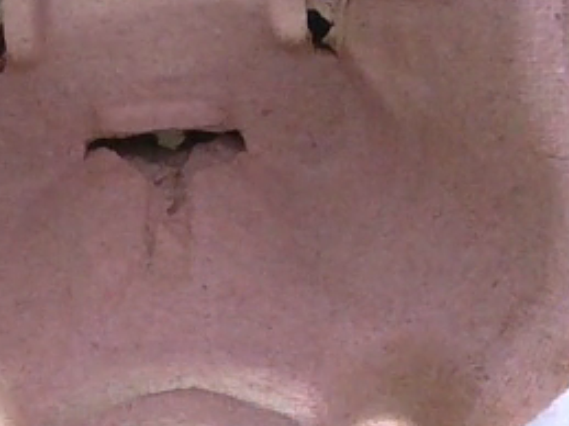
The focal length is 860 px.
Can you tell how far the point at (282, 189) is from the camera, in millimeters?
110 mm
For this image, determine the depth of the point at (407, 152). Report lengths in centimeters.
10.4 cm
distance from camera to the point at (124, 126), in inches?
4.5 in
